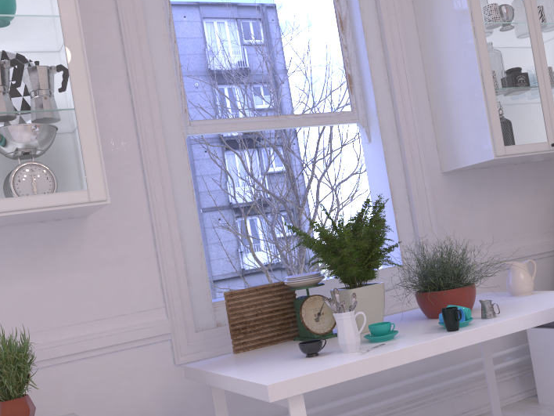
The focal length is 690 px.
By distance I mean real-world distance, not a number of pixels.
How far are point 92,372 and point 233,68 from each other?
150 cm

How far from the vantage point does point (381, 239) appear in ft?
8.58

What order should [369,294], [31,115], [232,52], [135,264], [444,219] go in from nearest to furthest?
[31,115]
[369,294]
[135,264]
[232,52]
[444,219]

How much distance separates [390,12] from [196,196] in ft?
11.1

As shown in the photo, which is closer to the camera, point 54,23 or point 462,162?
point 54,23

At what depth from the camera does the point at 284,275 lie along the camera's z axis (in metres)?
6.82

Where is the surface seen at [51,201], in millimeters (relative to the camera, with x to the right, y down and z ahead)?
(-742, -20, 2328)

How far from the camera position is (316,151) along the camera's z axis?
498 cm

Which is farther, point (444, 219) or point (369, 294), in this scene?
point (444, 219)

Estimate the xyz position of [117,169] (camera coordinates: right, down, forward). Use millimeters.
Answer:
(-640, -153, 2841)

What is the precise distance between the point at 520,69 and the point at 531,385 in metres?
1.66

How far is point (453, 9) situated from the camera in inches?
132

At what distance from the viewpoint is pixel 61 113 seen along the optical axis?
238 cm

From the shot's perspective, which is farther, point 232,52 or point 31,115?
point 232,52

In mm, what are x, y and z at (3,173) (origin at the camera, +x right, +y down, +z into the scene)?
(-874, -109, 2276)

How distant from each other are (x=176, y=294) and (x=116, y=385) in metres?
0.42

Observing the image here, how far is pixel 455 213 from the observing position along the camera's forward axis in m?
3.58

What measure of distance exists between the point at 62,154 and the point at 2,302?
0.64 metres

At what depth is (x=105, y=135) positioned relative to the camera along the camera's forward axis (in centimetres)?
284

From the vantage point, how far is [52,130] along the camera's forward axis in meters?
2.36

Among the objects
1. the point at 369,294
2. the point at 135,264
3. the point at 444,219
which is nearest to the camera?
the point at 369,294

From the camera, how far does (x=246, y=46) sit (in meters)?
3.33

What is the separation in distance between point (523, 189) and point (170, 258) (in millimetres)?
2062
